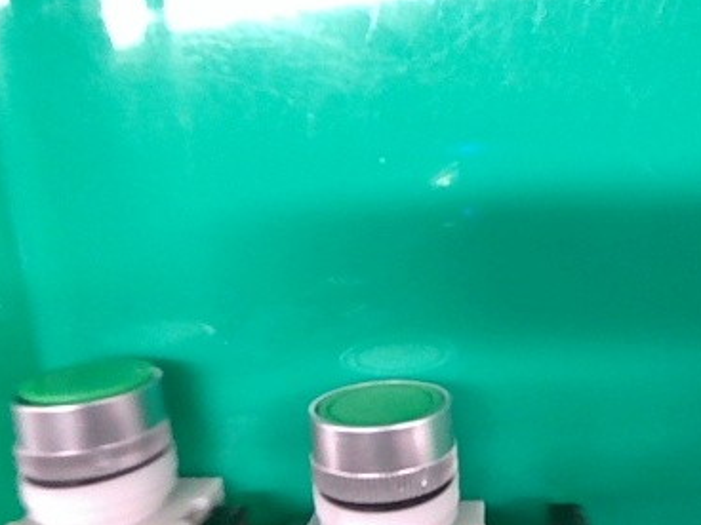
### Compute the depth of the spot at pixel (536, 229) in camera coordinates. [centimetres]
Maybe 13.9 centimetres.

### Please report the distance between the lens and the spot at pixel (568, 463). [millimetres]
Around 147 millimetres.

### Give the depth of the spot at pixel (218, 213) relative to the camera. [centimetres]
Maybe 15.1 centimetres.

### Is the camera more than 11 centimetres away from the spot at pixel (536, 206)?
yes

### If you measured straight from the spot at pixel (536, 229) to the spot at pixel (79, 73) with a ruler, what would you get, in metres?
Looks like 0.093 metres.

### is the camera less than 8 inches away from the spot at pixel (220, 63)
yes

